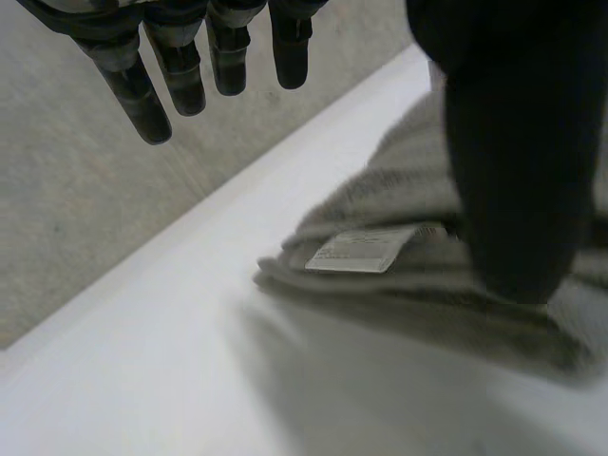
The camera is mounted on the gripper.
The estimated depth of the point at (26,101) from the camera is 525 mm.
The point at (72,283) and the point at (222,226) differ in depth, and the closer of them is the point at (222,226).
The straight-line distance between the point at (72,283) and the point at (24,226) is 110 mm.
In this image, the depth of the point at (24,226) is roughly 552 mm.
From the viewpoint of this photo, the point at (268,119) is 676 mm away.
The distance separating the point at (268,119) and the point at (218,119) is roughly 91 mm.
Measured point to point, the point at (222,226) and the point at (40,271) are 322 mm apart.
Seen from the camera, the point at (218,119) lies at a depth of 640 mm.
